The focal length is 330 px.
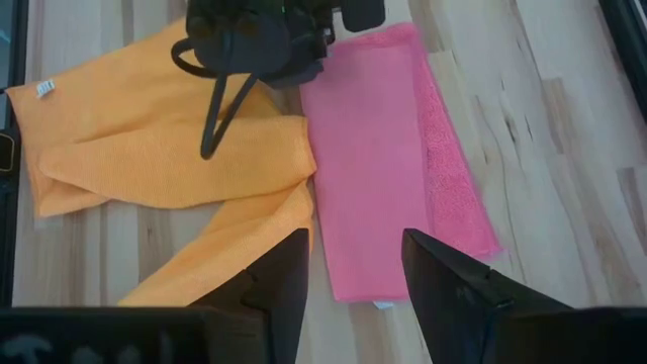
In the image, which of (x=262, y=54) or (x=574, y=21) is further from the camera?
(x=574, y=21)

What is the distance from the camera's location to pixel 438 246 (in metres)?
0.089

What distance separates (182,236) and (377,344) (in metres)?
0.238

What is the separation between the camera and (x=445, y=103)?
382mm

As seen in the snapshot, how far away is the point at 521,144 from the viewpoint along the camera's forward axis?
1.204ft

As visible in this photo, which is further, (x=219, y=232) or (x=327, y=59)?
(x=327, y=59)

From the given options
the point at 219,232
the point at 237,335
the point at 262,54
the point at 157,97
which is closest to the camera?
the point at 237,335

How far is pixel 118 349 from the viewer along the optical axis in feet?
0.119

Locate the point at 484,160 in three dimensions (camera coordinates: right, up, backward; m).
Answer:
(0.179, 0.027, -0.365)

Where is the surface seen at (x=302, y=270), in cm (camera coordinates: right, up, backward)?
(-0.6, -2.3, -8.8)

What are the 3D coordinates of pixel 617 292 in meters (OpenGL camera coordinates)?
(0.297, -0.110, -0.330)

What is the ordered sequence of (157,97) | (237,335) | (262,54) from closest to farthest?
(237,335)
(262,54)
(157,97)

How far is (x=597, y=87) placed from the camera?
0.376 metres

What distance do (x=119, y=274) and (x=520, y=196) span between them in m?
0.445

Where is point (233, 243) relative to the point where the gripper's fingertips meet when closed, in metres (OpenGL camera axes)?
(-0.099, -0.039, -0.208)

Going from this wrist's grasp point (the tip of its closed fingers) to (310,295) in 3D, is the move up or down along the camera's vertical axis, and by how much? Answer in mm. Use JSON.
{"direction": "down", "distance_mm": 98}

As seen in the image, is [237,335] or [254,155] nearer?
[237,335]

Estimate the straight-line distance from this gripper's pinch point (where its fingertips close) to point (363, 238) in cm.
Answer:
24.8

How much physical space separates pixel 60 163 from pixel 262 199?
225 millimetres

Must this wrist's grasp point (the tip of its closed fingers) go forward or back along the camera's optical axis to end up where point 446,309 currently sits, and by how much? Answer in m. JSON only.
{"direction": "back", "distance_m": 0.034}

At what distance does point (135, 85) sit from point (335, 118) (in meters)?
0.245

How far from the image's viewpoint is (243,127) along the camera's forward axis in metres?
0.361

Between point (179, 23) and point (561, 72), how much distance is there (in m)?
0.468

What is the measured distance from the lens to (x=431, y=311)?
0.083 meters

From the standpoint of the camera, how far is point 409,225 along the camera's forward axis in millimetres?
353

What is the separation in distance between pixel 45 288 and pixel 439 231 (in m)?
0.434

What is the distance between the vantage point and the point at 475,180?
361 mm
